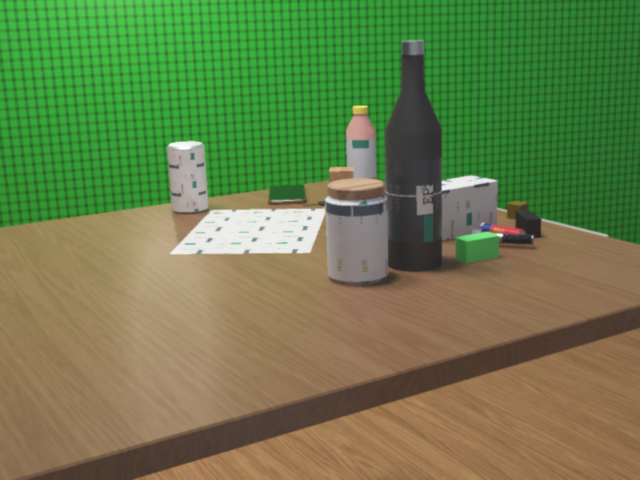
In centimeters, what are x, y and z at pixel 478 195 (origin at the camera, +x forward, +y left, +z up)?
(135.1, -24.4, 6.8)

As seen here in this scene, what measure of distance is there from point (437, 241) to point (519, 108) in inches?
120.96

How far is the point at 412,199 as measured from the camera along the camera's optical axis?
1.154 meters

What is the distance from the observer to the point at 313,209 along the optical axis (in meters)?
1.574

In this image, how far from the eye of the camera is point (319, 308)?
3.432ft

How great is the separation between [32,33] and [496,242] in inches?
107.79

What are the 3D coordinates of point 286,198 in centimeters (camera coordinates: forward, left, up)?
(163.7, 6.2, 7.7)

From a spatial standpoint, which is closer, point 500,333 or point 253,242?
point 500,333

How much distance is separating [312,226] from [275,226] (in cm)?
6.2

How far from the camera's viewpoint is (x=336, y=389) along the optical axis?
82.0cm

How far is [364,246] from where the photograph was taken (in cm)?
111.3

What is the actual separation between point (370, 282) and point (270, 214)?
0.454 metres

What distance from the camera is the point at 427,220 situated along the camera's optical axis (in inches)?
45.82

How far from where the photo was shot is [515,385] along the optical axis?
114.74 inches

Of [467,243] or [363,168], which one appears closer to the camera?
[467,243]

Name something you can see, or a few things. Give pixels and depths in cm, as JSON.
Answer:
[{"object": "jar", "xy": [357, 231], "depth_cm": 110.7}, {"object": "bottle", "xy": [413, 171], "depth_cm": 114.5}]

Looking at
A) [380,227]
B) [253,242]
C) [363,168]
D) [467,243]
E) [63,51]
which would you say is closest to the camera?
[380,227]

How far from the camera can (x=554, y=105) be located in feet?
13.575
